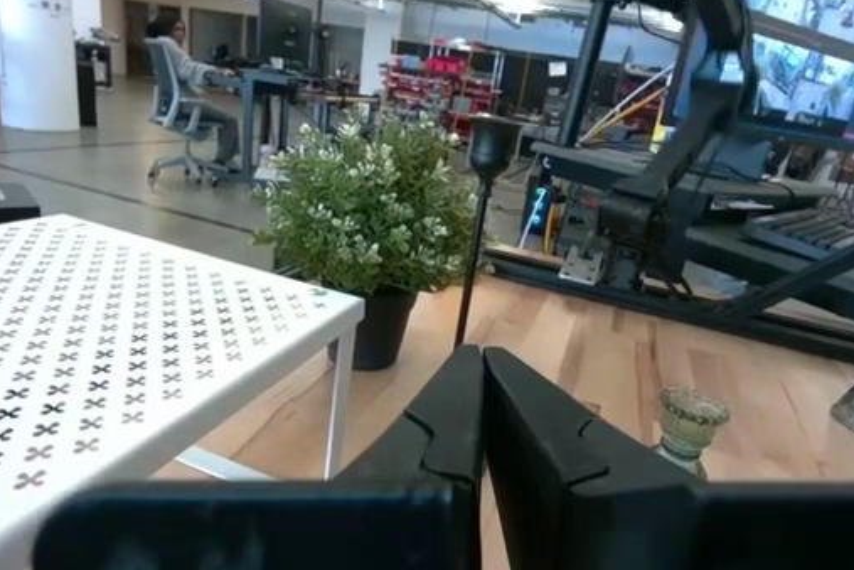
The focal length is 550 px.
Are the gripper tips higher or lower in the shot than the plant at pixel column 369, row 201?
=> lower
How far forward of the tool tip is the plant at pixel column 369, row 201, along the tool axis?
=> about 0.310 m
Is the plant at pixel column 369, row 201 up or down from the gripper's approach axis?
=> down
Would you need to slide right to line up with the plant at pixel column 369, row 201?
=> no
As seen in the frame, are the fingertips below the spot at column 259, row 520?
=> no
